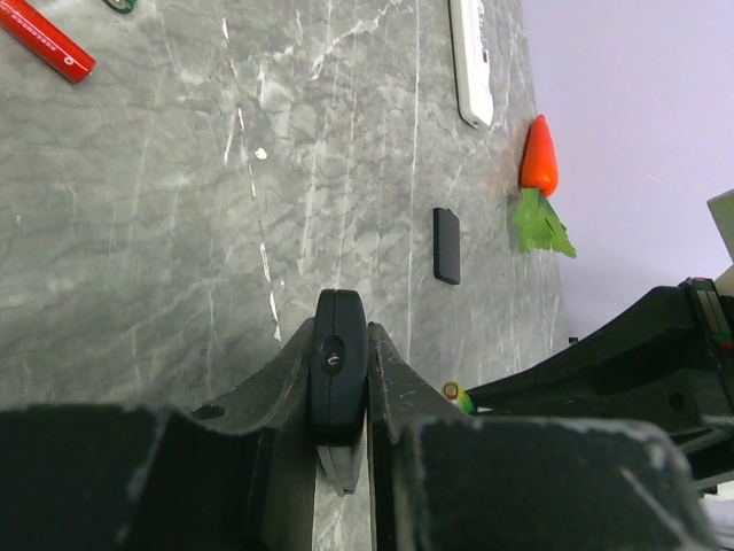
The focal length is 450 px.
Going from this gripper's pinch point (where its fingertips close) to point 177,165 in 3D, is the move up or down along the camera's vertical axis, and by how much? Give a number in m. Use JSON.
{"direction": "up", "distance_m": 0.061}

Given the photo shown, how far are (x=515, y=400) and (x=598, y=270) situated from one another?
55.1cm

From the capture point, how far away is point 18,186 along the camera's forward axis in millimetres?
131

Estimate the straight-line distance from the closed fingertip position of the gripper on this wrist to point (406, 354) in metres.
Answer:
0.157

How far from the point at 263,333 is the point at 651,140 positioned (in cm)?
66.4

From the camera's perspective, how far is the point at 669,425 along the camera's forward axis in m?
0.164

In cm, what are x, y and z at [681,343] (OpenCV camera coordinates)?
(12.9, 2.7, 18.2)

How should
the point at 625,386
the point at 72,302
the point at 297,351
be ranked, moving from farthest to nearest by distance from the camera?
1. the point at 625,386
2. the point at 72,302
3. the point at 297,351

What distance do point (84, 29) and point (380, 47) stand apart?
20.7cm

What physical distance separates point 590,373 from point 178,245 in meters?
0.189

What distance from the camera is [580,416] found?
19.7 cm

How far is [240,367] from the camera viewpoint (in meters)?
0.189

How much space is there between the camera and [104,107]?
0.503ft

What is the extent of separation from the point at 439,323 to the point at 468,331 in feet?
0.181

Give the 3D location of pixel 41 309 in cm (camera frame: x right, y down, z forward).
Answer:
(-9.6, 0.9, 13.2)

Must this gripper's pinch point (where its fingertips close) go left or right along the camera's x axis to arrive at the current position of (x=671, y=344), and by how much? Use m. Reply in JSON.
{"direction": "right", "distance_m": 0.132}

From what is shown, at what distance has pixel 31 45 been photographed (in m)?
0.133

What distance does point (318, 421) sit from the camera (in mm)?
98

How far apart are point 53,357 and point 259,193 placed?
10.7 centimetres

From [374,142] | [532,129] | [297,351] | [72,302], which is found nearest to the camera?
[297,351]

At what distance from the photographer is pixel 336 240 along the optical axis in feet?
0.822

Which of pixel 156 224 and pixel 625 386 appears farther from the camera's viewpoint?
pixel 625 386

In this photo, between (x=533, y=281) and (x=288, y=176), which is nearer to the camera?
(x=288, y=176)

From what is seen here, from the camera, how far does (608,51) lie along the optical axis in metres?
0.646

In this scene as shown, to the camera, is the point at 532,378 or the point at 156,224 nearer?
the point at 156,224

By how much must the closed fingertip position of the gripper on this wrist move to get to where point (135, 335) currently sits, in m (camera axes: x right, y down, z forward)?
(-0.074, 0.002, 0.005)

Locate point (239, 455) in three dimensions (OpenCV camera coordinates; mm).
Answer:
(-13, 18, 47)
